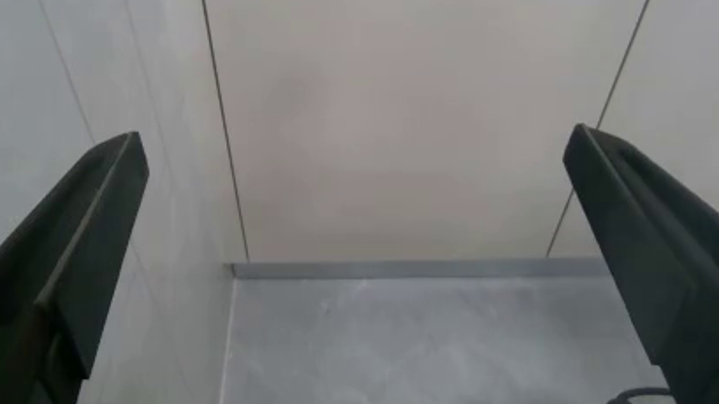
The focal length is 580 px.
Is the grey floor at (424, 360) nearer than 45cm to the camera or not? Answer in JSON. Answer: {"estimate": false}
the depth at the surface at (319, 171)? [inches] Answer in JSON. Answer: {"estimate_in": 26.4}
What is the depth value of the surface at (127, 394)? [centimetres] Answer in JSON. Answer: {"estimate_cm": 41.1}
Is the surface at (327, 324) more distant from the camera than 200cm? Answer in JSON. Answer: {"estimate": false}
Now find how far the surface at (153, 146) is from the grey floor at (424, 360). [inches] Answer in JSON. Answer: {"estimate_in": 20.0}
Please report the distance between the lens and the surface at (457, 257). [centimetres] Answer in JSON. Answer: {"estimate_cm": 82.1}
